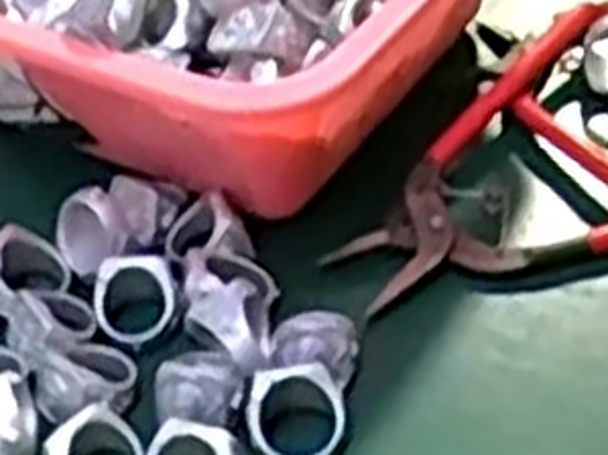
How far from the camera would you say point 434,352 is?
16.73 inches

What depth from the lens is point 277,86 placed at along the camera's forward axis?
0.415 meters

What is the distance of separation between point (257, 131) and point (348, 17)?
6.4 centimetres

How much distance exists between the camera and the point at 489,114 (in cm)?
49.2

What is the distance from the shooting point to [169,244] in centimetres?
46.1

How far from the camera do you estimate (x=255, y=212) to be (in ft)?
1.502

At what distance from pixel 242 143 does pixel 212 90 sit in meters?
0.024

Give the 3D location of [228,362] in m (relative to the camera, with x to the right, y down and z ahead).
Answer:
(-0.020, 0.037, 0.403)

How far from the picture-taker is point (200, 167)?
451 mm

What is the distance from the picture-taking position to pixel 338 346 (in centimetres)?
40.9

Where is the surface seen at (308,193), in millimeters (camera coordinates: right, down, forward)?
(1, -10, 452)

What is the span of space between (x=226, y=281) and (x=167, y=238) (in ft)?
0.133

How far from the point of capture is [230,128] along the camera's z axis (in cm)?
42.4

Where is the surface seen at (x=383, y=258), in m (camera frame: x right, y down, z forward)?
(0.024, 0.009, 0.448)

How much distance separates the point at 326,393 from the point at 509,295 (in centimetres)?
6.9

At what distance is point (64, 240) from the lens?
45.4cm
